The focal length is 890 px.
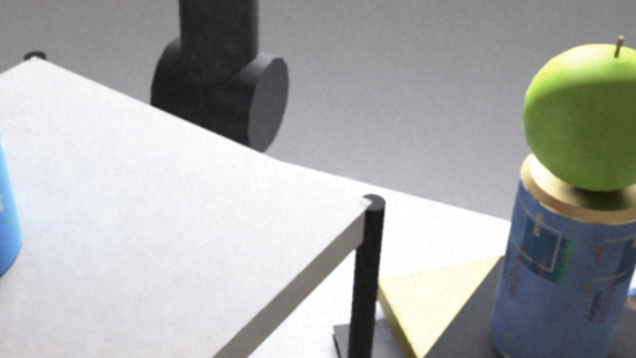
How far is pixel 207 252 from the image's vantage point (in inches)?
13.06

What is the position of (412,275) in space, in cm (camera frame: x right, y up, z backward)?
(6.3, -6.5, -60.7)

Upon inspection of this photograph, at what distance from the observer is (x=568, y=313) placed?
472mm

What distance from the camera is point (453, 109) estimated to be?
76.48 inches

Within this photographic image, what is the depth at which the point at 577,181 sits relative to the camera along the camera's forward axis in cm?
42.9

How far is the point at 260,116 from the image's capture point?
0.554 meters

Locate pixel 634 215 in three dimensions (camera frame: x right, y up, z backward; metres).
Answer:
(0.151, -0.017, -0.438)

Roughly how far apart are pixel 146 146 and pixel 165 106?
0.574 ft

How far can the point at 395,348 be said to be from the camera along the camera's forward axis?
1.898ft

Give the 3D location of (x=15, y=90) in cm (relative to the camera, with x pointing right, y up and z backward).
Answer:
(-14.6, 4.3, -41.9)

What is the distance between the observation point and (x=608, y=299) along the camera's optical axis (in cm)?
46.9

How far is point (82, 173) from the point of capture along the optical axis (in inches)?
14.48

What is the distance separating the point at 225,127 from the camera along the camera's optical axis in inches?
21.50
